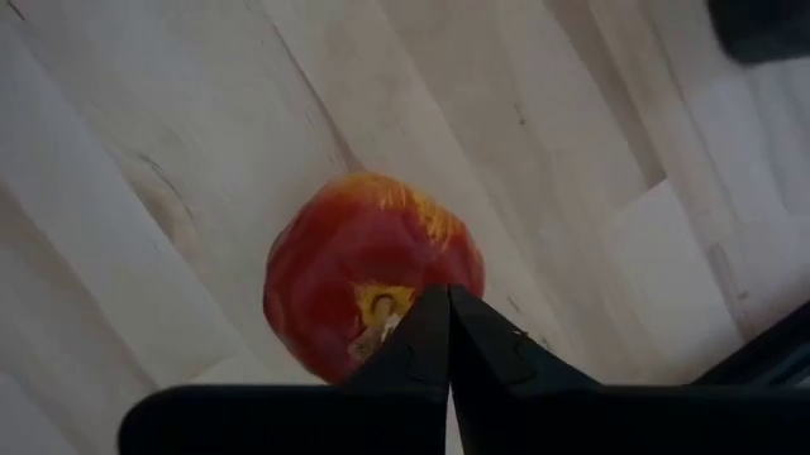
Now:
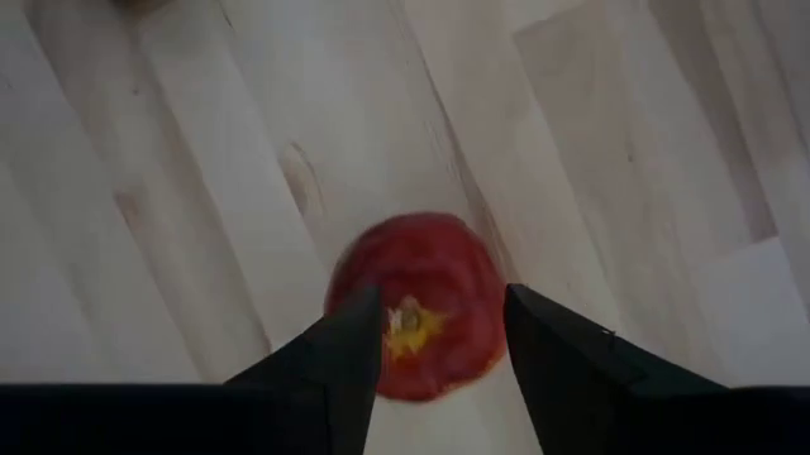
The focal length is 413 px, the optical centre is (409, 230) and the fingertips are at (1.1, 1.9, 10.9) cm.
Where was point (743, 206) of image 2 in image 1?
[634, 154]
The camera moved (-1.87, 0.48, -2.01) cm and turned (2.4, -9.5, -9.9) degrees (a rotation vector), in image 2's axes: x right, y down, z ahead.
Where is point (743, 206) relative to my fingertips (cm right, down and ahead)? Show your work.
Match in image 1: (634, 154)
Lens distortion: small
With the camera's turn undone = (634, 154) rotated by (-2.4, 9.5, 9.9) degrees = (741, 214)
Parallax in y = 214 − 206 = 8 px, too small to triangulate
Depth by eye ≈ 21.5 cm
Right of the camera ≈ 17.6 cm
Down from the camera ≈ -1.3 cm
Offset = (right, down, depth) − fingertips = (17.6, -1.3, 21.5) − (1.1, 1.9, 10.9) = (16.5, -3.2, 10.6) cm
Would the fingertips close on that exact spot? no
